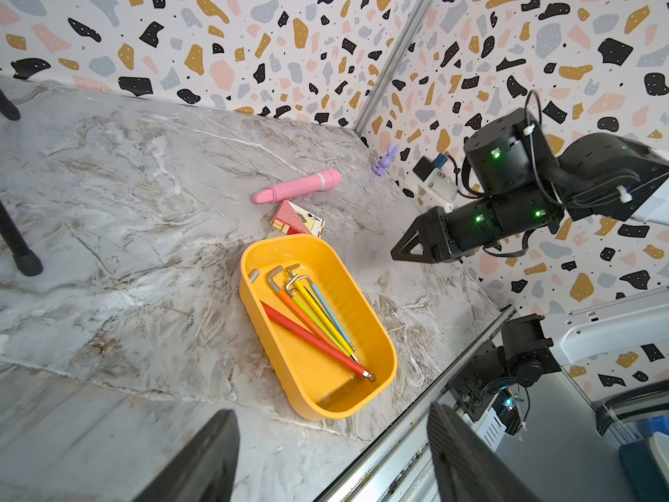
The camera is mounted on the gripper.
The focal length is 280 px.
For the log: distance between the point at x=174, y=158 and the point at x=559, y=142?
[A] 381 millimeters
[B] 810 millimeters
[B] 810 millimeters
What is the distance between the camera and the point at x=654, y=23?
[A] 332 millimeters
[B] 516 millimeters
[B] 516 millimeters
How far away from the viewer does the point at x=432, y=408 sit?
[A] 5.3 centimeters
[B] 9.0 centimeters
[B] 9.0 centimeters
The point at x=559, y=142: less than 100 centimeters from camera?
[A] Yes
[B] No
[A] Yes
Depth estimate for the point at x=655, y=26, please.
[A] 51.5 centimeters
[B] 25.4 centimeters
[A] 51.5 centimeters
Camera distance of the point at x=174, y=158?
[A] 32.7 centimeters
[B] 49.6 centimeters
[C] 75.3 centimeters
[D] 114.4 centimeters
[B] 49.6 centimeters
